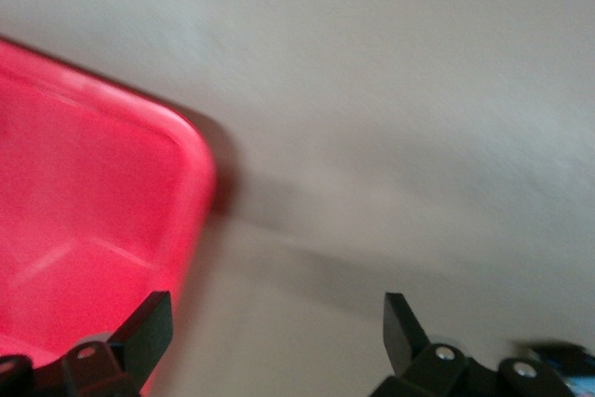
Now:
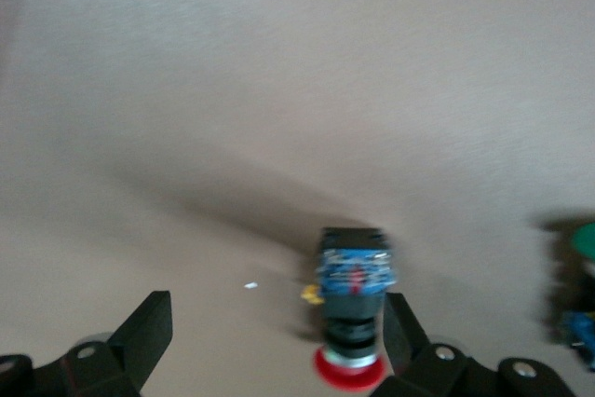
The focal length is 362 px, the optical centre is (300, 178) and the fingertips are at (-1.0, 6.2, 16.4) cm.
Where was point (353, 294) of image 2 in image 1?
out of view
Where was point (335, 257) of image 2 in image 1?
[565, 384]
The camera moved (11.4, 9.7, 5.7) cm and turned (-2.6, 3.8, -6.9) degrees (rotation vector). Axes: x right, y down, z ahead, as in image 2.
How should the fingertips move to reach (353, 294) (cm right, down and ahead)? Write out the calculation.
Match in image 1: out of view, so can't triangulate
Depth by eye ≈ 17.5 cm
Right of the camera = (x − centre x) × depth ÷ focal length = (353 − 300) × 17.5 ÷ 362 = 2.6 cm
Down from the camera = (y − centre y) × depth ÷ focal length = (294 − 178) × 17.5 ÷ 362 = 5.6 cm
Offset = (right, down, depth) − fingertips = (2.6, 5.6, 17.5) − (-1.0, 6.2, 16.4) = (3.6, -0.6, 1.1) cm
Would the fingertips close on that exact spot? maybe
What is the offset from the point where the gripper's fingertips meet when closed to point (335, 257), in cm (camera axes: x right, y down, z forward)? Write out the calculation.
Match in image 1: (565, 384)
Lens distortion: small
Without the rotation = (565, 384) rotated by (2.6, -3.8, 6.9) degrees = (500, 382)
Parallax in x = 500 − 335 = 165 px
Pixels from centre = 500 − 300 = 200 px
Depth = (focal length × move right − pixels from centre × move ahead) ÷ parallax = (362 × 11.4 − 200 × 5.7) ÷ 165 = (4126.8 − 1140) ÷ 165 = 2986.8 ÷ 165 = 18.1 cm
Right of the camera = (x − centre x) × depth ÷ focal length = (335 − 300) × 18.1 ÷ 362 = 1.8 cm
Down from the camera = (y − centre y) × depth ÷ focal length = (257 − 178) × 18.1 ÷ 362 = 4.0 cm
Offset = (right, down, depth) − fingertips = (1.8, 4.0, 18.1) − (-1.0, 6.2, 16.4) = (2.8, -2.2, 1.7) cm
Would the fingertips close on that exact spot? no
